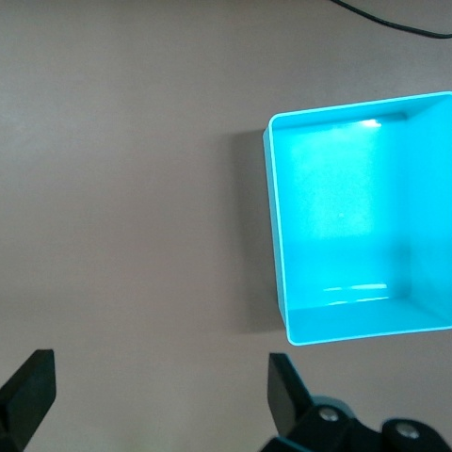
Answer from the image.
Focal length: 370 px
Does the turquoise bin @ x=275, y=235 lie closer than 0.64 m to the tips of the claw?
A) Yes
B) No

A)

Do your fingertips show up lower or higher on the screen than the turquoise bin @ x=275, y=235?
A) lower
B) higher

A)

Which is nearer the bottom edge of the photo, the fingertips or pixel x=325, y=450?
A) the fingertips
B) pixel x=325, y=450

B)

